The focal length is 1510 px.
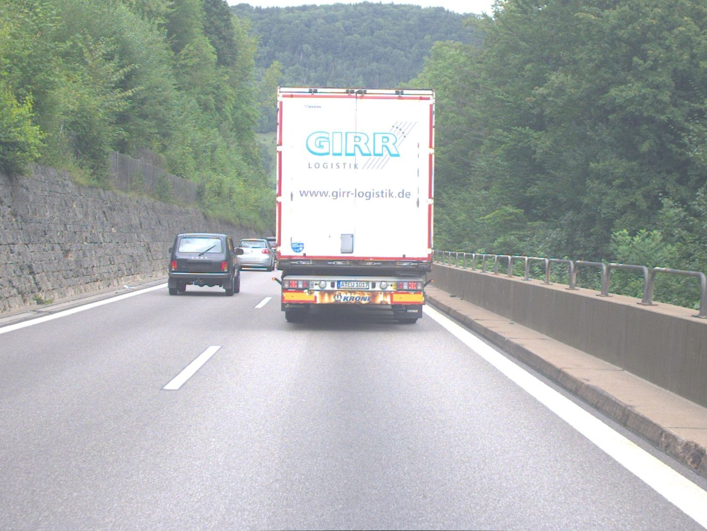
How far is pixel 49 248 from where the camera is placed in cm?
3282

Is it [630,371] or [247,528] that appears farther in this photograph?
[630,371]

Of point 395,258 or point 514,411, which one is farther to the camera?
point 395,258

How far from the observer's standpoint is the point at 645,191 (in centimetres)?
4621

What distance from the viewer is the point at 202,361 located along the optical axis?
18218 mm

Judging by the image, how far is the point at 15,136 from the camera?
101 feet

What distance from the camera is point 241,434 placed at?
11703 millimetres

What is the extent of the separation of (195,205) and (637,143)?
25.3 meters

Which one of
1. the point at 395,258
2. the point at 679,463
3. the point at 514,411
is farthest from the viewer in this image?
the point at 395,258

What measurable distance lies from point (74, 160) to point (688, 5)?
20067mm

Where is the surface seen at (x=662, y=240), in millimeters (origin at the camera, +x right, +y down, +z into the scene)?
(8743, -694, 42678)

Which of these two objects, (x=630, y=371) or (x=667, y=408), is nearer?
(x=667, y=408)

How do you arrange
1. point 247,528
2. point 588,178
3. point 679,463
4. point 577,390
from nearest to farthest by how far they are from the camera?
point 247,528, point 679,463, point 577,390, point 588,178

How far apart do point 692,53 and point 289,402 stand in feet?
111

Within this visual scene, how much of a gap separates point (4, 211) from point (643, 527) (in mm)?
23026

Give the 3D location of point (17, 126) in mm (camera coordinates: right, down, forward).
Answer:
(-6875, -2818, 31020)

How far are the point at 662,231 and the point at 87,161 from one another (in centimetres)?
1716

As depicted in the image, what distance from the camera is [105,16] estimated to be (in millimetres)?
49840

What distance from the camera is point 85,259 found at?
121 ft

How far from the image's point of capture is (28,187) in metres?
32.2

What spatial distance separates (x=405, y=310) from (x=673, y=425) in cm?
1437

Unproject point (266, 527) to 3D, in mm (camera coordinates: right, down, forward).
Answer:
(-455, 1365, 7964)

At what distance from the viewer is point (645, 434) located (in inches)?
465
